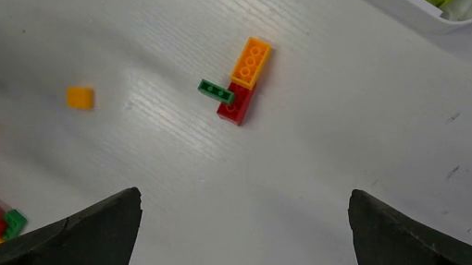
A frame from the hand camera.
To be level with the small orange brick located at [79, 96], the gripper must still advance 5.2 inches.
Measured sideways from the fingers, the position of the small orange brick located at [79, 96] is 5.3 inches left.
